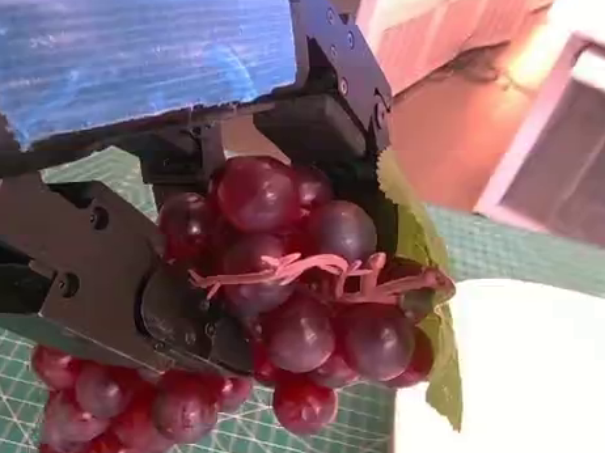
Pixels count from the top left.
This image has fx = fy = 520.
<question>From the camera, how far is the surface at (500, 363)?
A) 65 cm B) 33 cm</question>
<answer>B</answer>
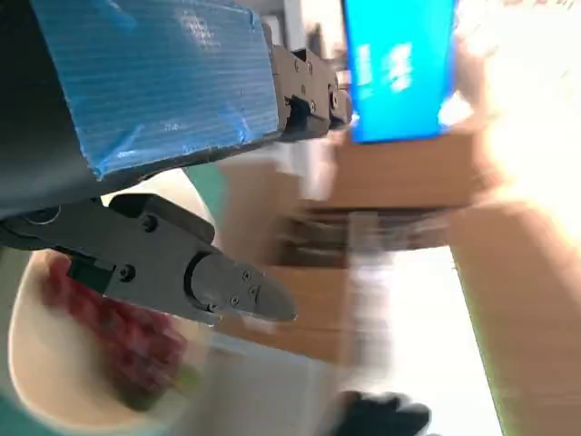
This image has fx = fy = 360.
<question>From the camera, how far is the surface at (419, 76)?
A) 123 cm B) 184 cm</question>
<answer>A</answer>
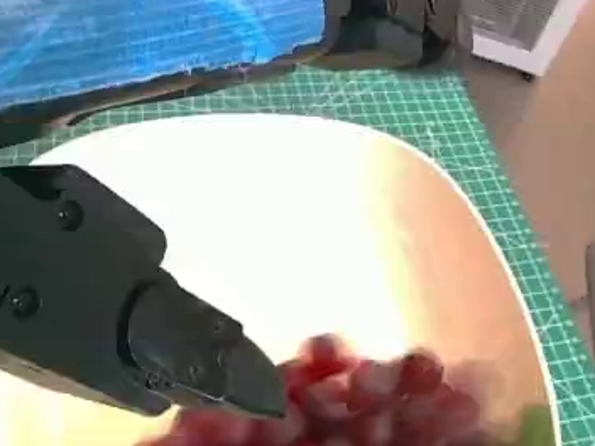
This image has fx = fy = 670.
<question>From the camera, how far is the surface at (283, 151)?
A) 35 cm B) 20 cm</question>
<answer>A</answer>
